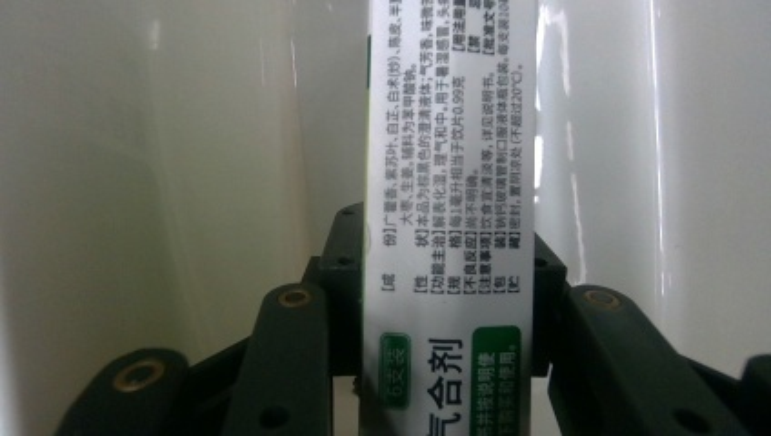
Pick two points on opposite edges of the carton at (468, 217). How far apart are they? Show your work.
Actual size: about 3.0 cm
Endpoints: (364, 216), (533, 219)
Apparent size = sqrt((533 - 364)^2 + (219 - 216)^2) = 169 px
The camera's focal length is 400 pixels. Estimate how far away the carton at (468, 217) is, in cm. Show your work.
Depth = focal length * actual size / apparent size = 400 * 3.0 / 169 = 7.1 cm
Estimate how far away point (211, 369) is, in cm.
6.7
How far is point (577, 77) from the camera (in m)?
0.166
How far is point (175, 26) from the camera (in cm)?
16.7
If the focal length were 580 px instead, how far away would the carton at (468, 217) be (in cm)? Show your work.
Depth = focal length * actual size / apparent size = 580 * 3.0 / 169 = 10.3 cm
